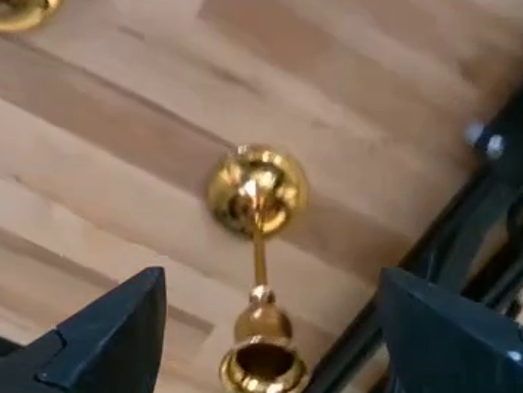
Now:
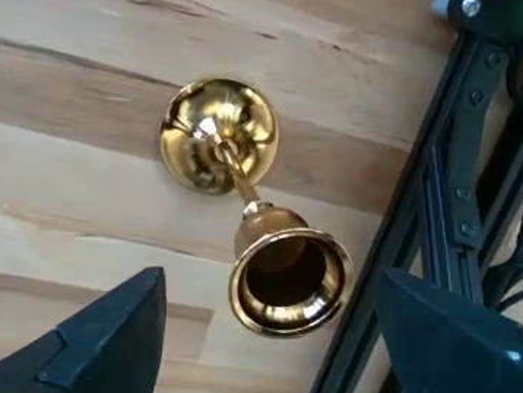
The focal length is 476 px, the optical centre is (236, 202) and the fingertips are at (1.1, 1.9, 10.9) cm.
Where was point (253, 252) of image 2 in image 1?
[245, 345]
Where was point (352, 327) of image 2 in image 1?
[330, 367]
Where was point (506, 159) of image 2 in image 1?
[494, 276]
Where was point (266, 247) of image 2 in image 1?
[254, 345]
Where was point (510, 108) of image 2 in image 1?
[506, 239]
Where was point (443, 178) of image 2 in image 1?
[435, 275]
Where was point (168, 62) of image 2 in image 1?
[232, 126]
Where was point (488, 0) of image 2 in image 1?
[509, 151]
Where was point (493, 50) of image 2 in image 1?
[504, 187]
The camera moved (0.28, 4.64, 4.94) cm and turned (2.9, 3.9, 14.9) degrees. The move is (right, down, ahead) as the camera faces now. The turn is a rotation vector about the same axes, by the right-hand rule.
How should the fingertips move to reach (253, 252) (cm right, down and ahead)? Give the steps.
Match in image 1: (245, 345)
Lens distortion: small
Without the rotation = (245, 345) rotated by (-2.9, -3.9, -14.9) degrees = (253, 368)
Parallax in y = 368 − 252 = 116 px
Pixels from centre = 368 − 202 = 166 px
Depth = (focal length × move down − pixels from centre × move ahead) / parallax = (476 × 4.64 − 166 × 4.94) / 116 = (2208.64 − 820.04) / 116 = 1388.6 / 116 = 12.0 cm
Right of the camera = (x − centre x) × depth / focal length = (253 − 236) × 12.0 / 476 = 0.4 cm
Down from the camera = (y − centre y) × depth / focal length = (252 − 202) × 12.0 / 476 = 1.3 cm
Offset = (right, down, depth) − fingertips = (0.4, 1.3, 12.0) − (1.1, 1.9, 10.9) = (-0.7, -0.6, 1.1) cm
Between the fingers? maybe
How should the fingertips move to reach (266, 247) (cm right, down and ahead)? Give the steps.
Match in image 1: (254, 345)
Lens distortion: small
Without the rotation = (254, 345) rotated by (-2.9, -3.9, -14.9) degrees = (262, 366)
Parallax in y = 366 − 247 = 119 px
Pixels from centre = 366 − 202 = 164 px
Depth = (focal length × move down − pixels from centre × move ahead) / parallax = (476 × 4.64 − 164 × 4.94) / 119 = (2208.64 − 810.16) / 119 = 1398.48 / 119 = 11.8 cm
Right of the camera = (x − centre x) × depth / focal length = (266 − 236) × 11.8 / 476 = 0.7 cm
Down from the camera = (y − centre y) × depth / focal length = (247 − 202) × 11.8 / 476 = 1.1 cm
Offset = (right, down, depth) − fingertips = (0.7, 1.1, 11.8) − (1.1, 1.9, 10.9) = (-0.4, -0.8, 0.9) cm
Between the fingers? maybe
